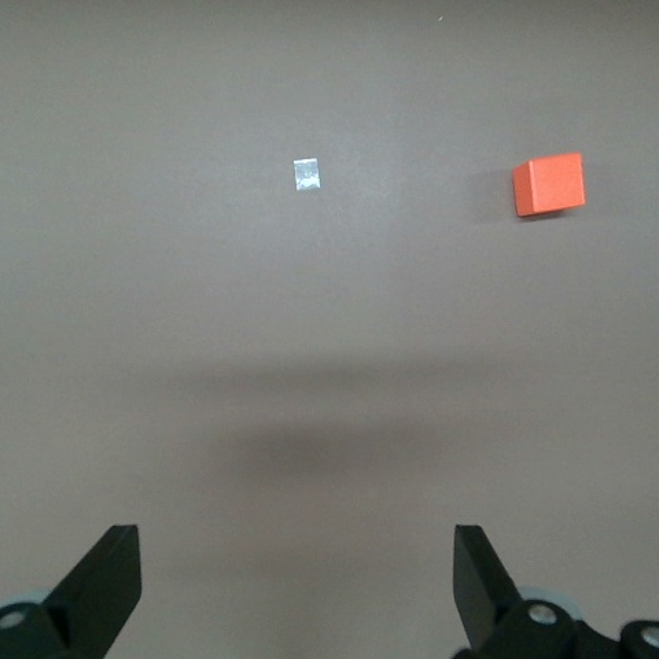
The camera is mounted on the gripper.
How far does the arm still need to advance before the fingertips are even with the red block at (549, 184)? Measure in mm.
354 millimeters
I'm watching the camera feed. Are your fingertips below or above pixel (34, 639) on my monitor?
above
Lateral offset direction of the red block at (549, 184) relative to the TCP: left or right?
right
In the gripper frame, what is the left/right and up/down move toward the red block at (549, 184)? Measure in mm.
right by 215 millimeters, then up by 175 millimeters
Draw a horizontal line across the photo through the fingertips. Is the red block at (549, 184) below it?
no
